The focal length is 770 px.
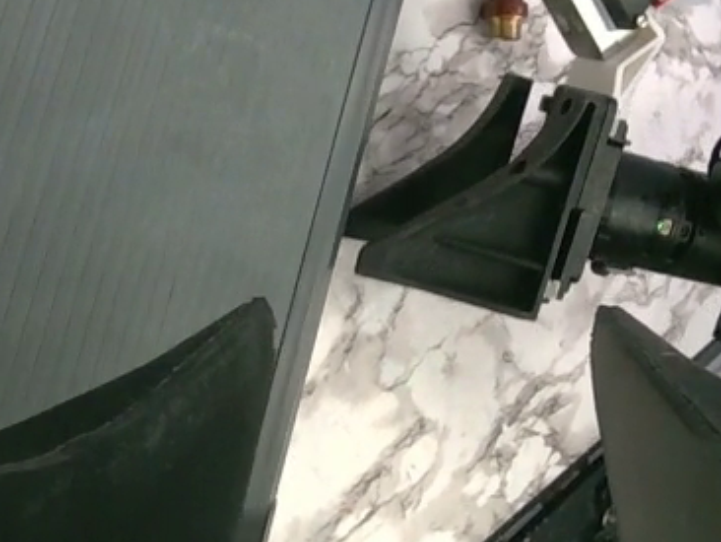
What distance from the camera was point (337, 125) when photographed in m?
0.263

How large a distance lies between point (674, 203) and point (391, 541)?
26.0cm

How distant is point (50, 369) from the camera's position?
21.1 centimetres

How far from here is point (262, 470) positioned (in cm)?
26.2

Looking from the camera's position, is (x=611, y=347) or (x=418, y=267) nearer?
(x=611, y=347)

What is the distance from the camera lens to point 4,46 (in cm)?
19.0

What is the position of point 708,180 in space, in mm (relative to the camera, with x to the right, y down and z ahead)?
(165, -43, 348)

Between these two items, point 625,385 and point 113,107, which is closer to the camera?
point 625,385

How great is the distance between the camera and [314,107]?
0.255m

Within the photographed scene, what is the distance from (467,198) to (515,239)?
2.7cm

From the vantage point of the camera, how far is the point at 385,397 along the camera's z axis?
1.465 ft

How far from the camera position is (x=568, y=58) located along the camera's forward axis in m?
0.526

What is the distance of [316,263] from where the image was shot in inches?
10.47

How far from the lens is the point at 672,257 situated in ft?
1.169

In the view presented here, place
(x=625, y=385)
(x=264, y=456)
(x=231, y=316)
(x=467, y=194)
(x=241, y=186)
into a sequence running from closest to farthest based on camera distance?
(x=625, y=385) < (x=231, y=316) < (x=241, y=186) < (x=264, y=456) < (x=467, y=194)

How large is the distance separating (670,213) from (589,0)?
0.343 ft

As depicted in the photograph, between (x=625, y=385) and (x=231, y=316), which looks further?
(x=231, y=316)

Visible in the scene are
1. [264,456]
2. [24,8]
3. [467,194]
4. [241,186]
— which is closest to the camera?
[24,8]

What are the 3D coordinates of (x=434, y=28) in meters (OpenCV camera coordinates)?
(0.042, -0.137, 0.429)

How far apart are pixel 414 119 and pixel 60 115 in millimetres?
256

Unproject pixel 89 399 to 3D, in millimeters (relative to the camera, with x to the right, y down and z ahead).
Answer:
(-34, 16, 104)

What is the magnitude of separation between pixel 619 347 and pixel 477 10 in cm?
37.5

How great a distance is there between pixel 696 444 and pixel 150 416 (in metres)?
0.063
